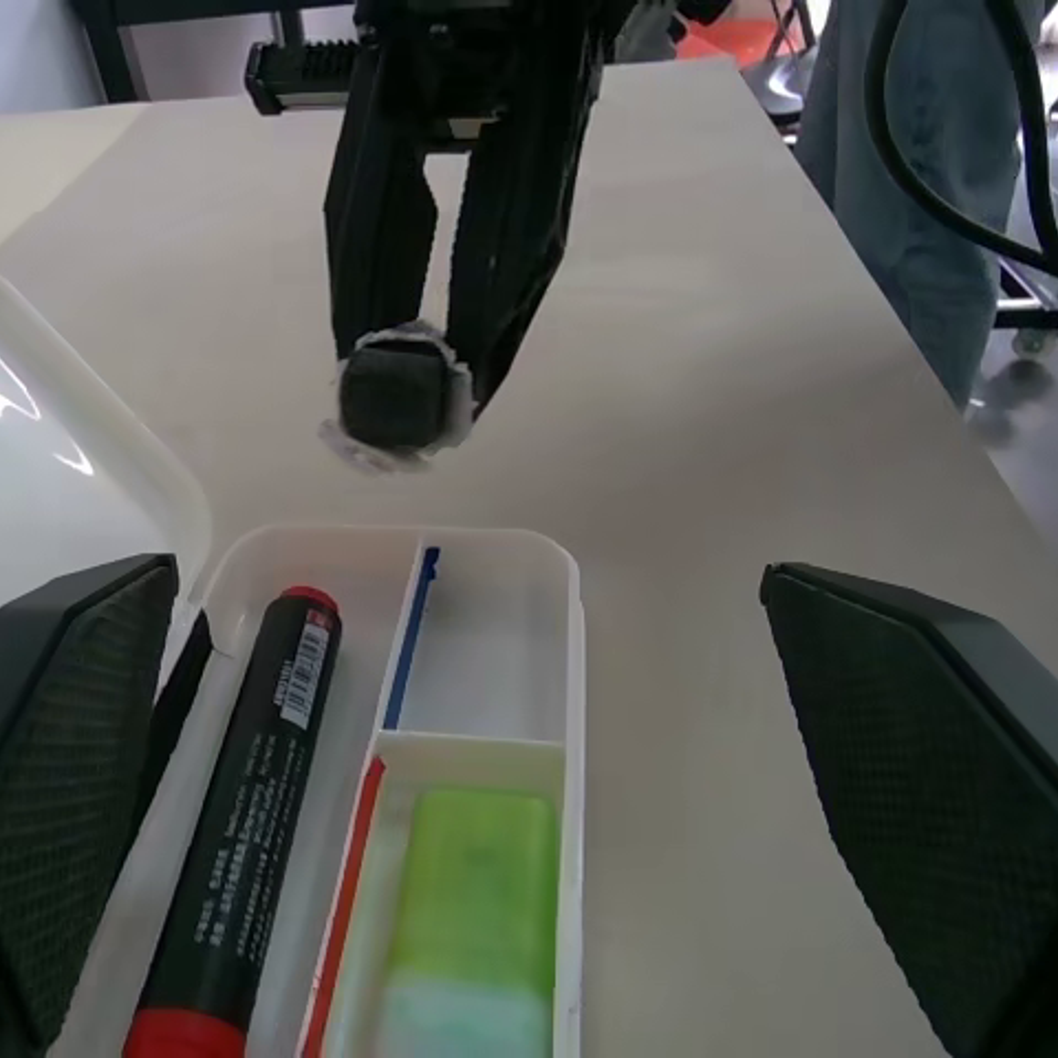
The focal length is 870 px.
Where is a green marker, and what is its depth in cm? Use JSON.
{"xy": [470, 979], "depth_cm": 13.9}
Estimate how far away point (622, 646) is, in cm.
20.0
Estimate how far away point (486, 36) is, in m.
0.15
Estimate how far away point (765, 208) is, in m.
0.38
